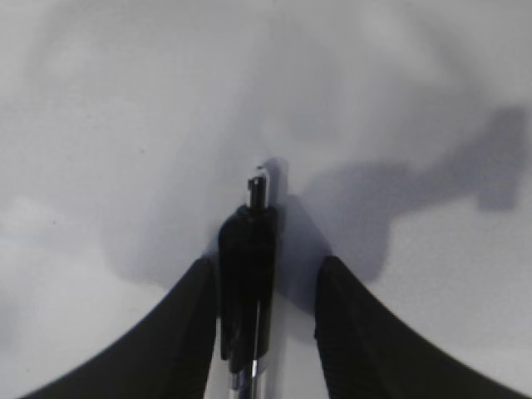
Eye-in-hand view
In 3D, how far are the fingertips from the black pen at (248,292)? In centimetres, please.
1.2 cm

